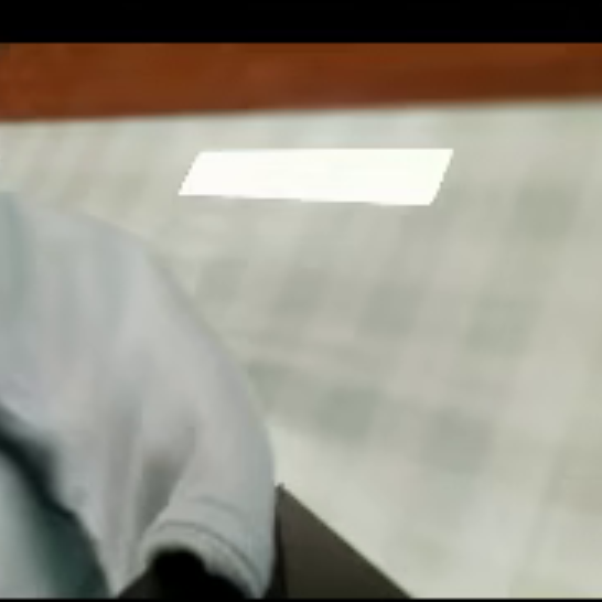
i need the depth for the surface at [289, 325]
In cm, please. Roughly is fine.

54 centimeters.

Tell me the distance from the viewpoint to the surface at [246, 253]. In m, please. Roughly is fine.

0.59 meters.

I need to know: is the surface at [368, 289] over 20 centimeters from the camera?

Yes.

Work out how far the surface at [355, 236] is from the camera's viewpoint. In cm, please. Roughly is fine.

55 centimeters.

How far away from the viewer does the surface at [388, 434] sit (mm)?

469 millimeters.

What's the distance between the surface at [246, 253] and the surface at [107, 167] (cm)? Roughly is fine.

22 centimeters.

